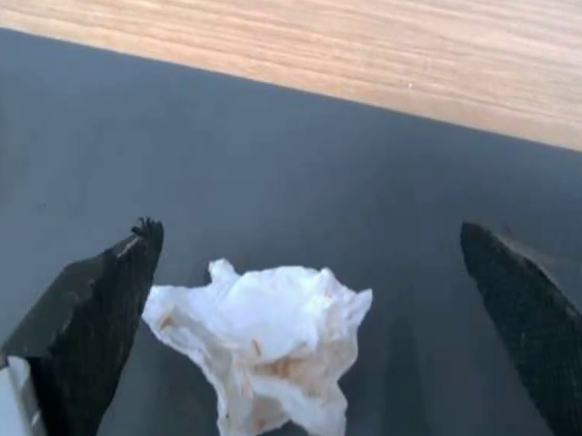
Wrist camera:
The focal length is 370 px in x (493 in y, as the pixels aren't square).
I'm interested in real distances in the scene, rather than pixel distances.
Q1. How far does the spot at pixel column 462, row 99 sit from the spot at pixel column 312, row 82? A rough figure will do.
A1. 9 cm

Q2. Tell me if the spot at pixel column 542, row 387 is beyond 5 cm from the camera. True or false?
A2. true

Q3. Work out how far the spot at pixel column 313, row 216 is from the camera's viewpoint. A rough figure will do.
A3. 16 cm

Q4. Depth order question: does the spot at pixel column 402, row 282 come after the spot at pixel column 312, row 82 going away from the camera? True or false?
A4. false

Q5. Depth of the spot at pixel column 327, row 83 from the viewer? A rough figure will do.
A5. 21 cm

